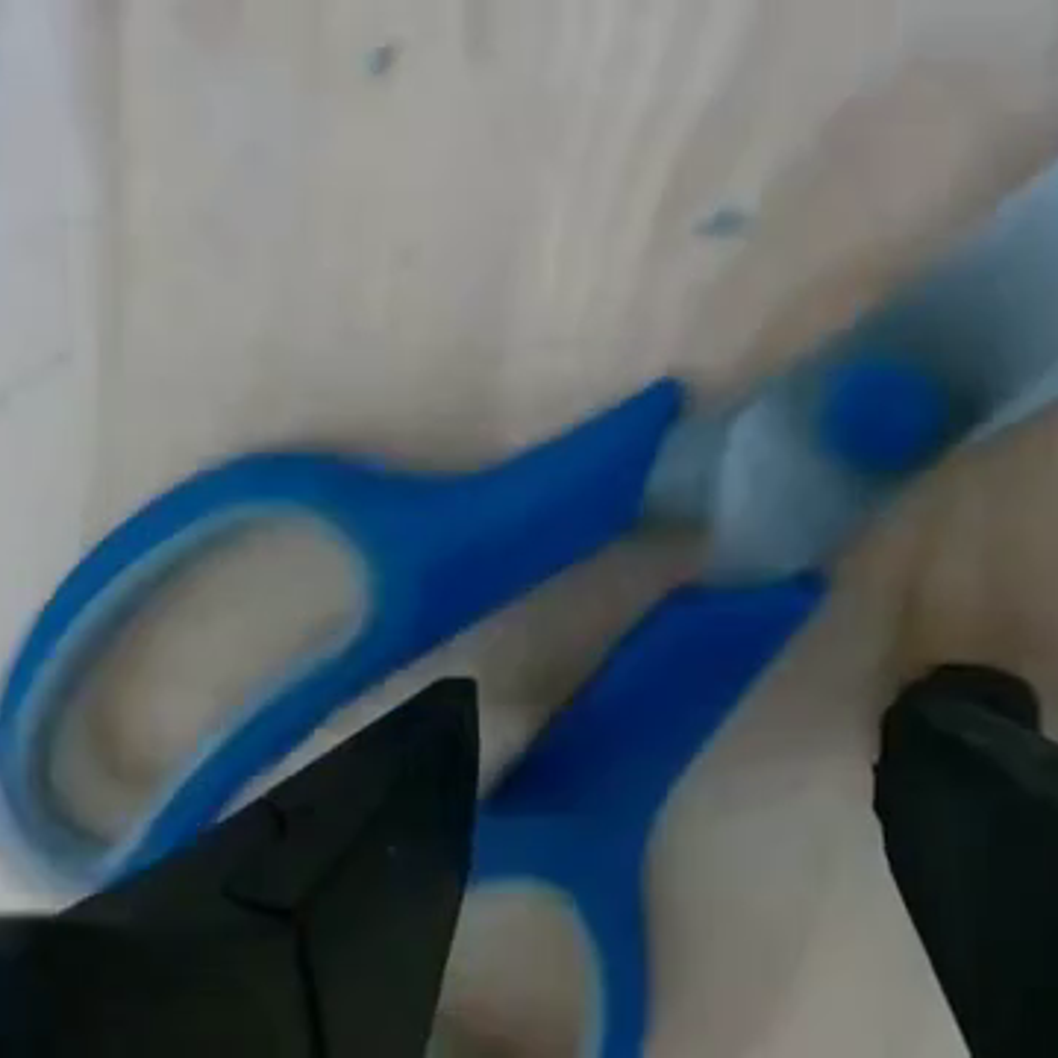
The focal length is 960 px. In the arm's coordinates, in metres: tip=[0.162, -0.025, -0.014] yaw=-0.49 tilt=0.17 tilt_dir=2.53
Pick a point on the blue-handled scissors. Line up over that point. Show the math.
Blue-handled scissors: at (512, 583)
Spot straight below the gripper: (669, 704)
Offset right in the image ≈ -0.017 m
Offset up in the image ≈ 0.016 m
Image right, in the arm's axes = (cos(yaw), sin(yaw)) = (cos(-0.49), sin(-0.49)) = (0.882, -0.471)
Image up, in the arm's axes = (-sin(yaw), cos(yaw)) = (0.471, 0.882)
Move = offset right * image right + offset up * image up = -0.017 * (0.882, -0.471) + 0.016 * (0.471, 0.882) = (-0.007, 0.022) m
Goal = tip + move = (0.162, -0.025) + (-0.007, 0.022) = (0.155, -0.003) m
Length of the move = sqrt((-0.007)^2 + 0.022^2) = 0.023 m
Lined up before moving (within 0.02 m)? 0.023 >= 0.02, so no
